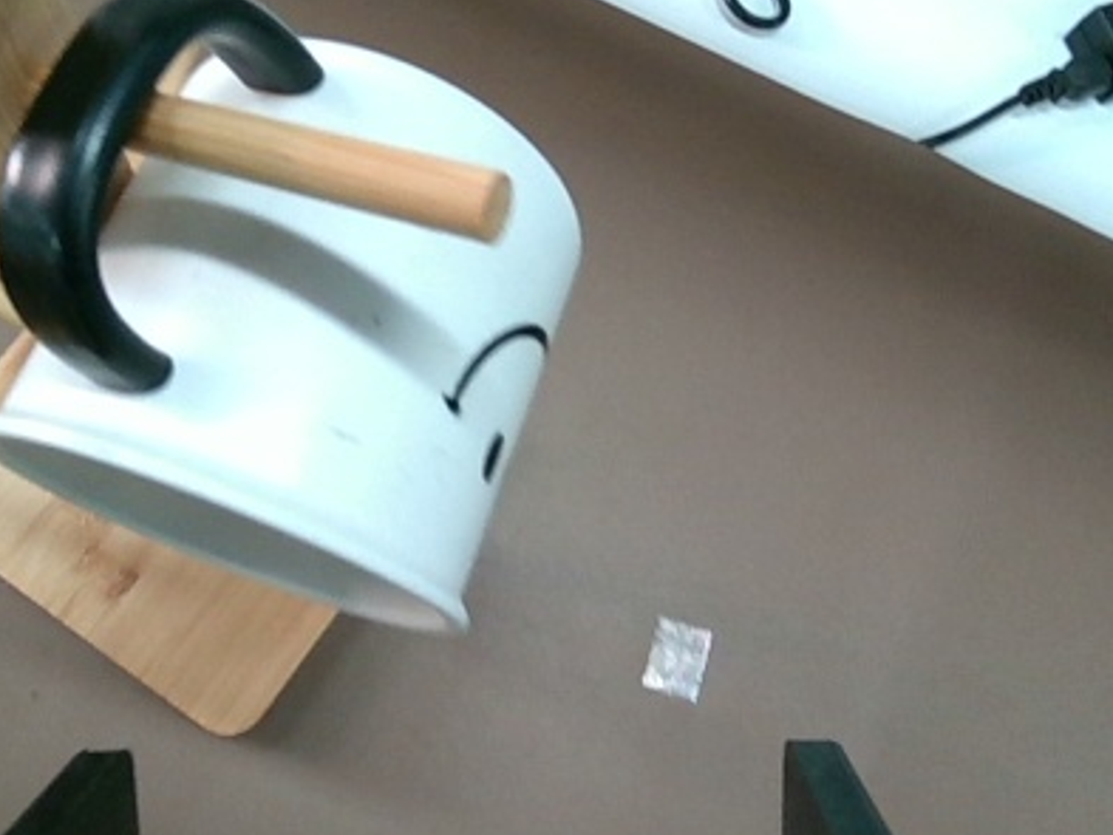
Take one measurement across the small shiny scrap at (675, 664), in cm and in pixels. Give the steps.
True size ≈ 3.0 cm
Edges: (668, 694), (687, 623)
Size in pixels = √((687 - 668)² + (694 - 623)²) = 73 px
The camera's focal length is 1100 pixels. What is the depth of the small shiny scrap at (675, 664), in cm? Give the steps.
Distance from the camera = focal length × true size / size in pixels = 1100 × 3.0 / 73 = 45.2 cm
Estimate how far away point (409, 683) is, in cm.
43.4
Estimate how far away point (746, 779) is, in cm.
44.3
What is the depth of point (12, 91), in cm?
15.5
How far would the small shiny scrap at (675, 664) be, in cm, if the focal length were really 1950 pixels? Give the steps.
Distance from the camera = focal length × true size / size in pixels = 1950 × 3.0 / 73 = 80.1 cm
